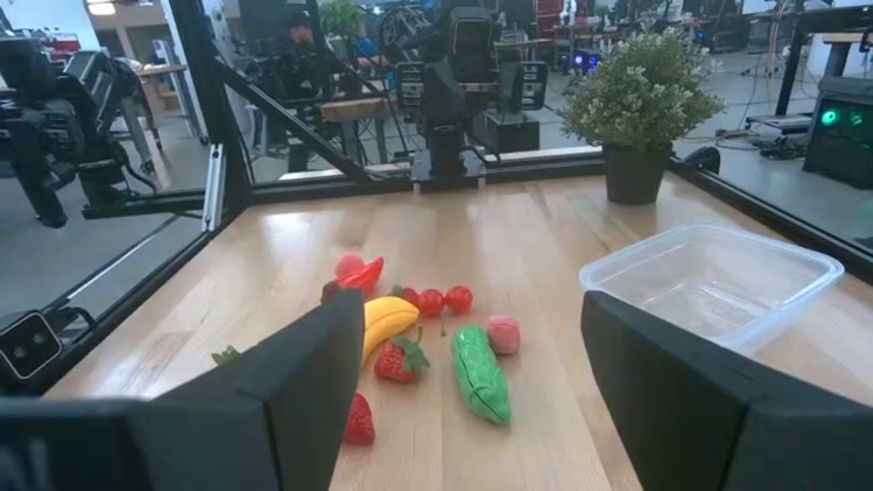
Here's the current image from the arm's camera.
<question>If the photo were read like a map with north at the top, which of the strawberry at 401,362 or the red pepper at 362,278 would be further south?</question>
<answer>the strawberry</answer>
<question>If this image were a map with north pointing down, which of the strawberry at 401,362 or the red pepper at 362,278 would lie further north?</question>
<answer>the strawberry</answer>
